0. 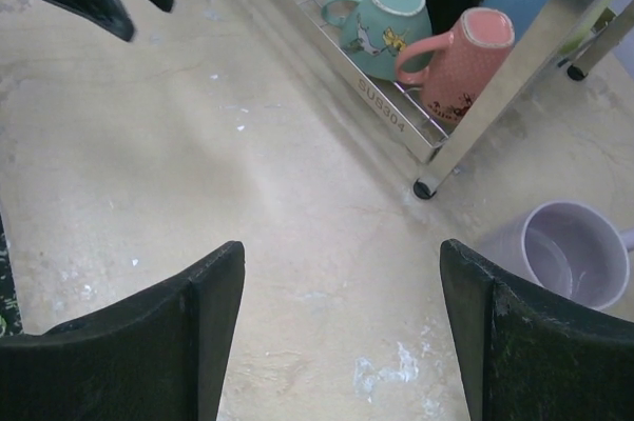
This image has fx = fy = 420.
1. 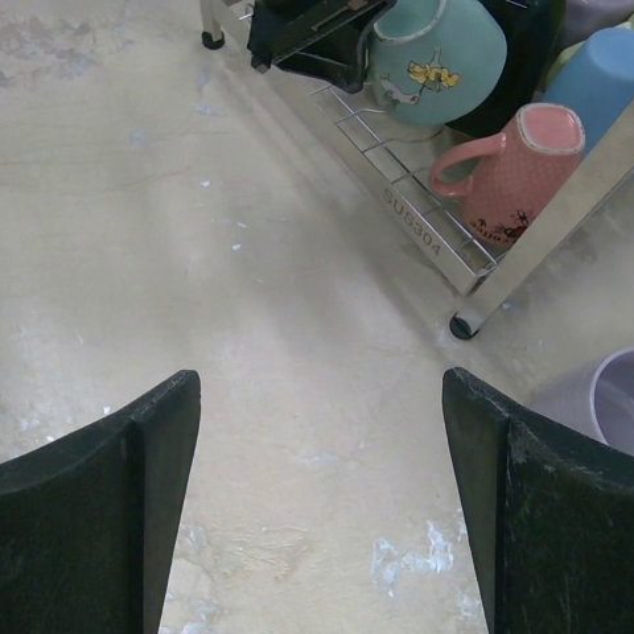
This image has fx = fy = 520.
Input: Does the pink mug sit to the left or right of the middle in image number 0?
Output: right
